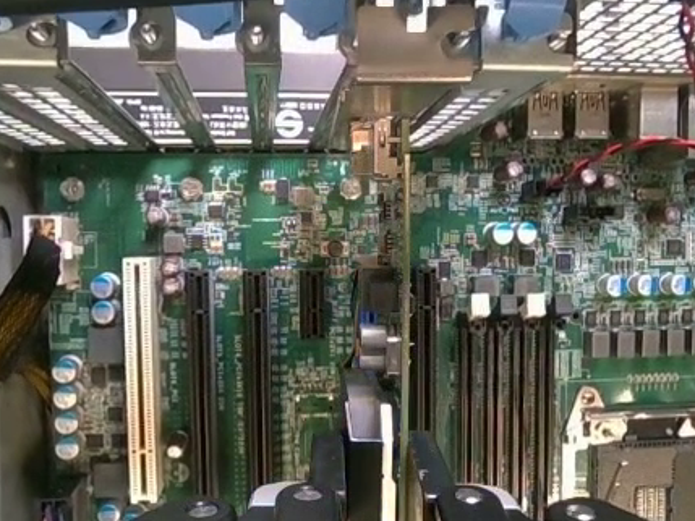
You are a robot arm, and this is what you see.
Prompt: how far is point (162, 44) from point (371, 500) in real life
Response: Somewhere around 107 mm.

Prompt: Which is nearest the camera out of point (234, 131) and point (319, 466)?
Response: Point (319, 466), by the look of it.

Prompt: Can you tell how far point (179, 196) is from the camera?
Response: About 231 mm from the camera.

